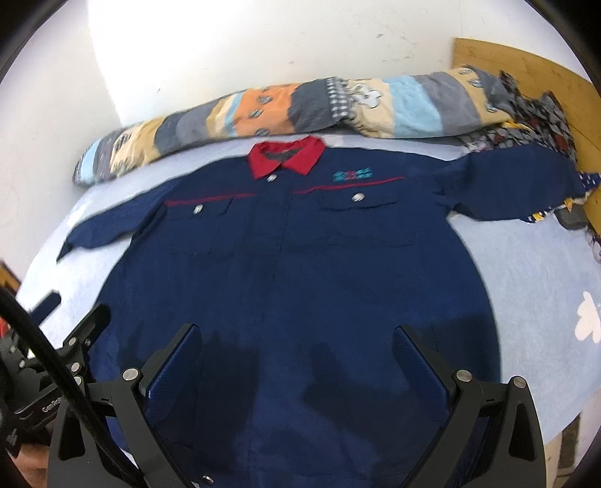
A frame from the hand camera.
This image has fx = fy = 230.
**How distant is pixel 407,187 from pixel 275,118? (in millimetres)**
Just about 429 millimetres.

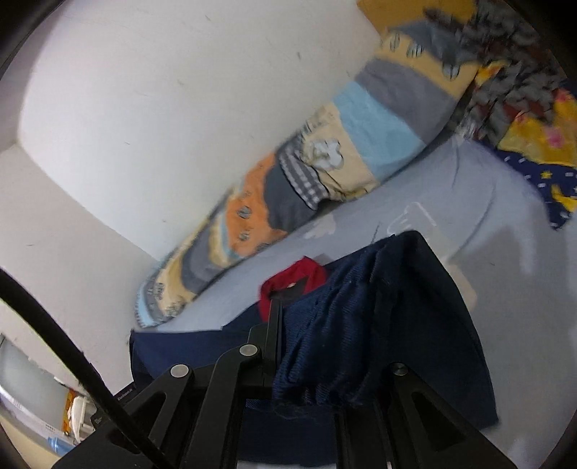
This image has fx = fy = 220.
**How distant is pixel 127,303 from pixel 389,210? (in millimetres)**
Just about 1410 millimetres.

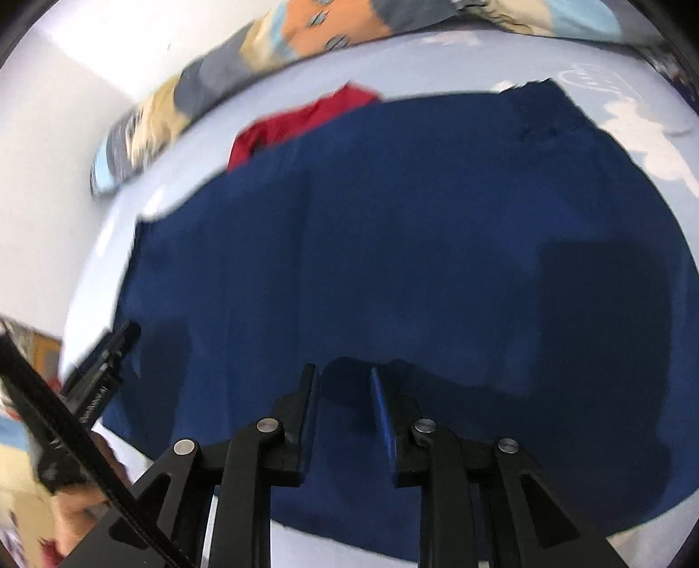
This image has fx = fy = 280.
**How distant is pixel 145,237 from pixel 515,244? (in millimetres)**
Just about 390 millimetres.

